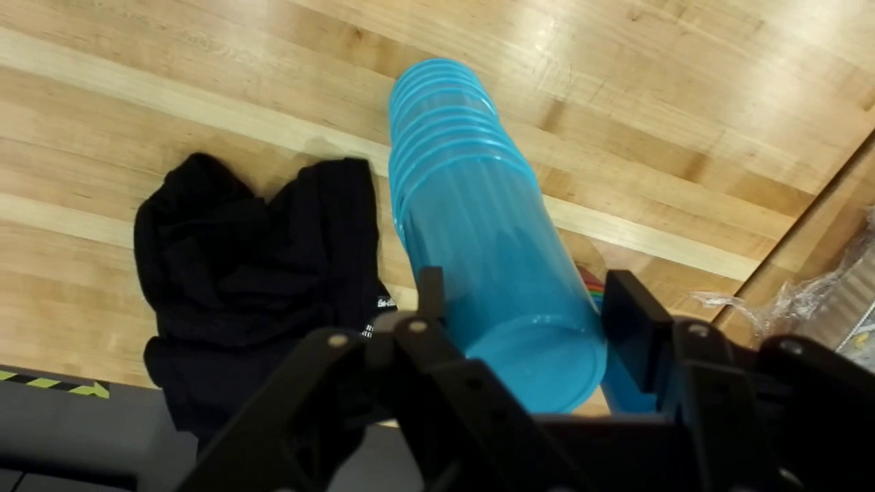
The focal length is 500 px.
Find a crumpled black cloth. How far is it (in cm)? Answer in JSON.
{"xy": [273, 266], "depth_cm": 36.0}
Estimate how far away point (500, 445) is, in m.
0.078
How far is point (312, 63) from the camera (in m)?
0.359
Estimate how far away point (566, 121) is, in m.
0.400
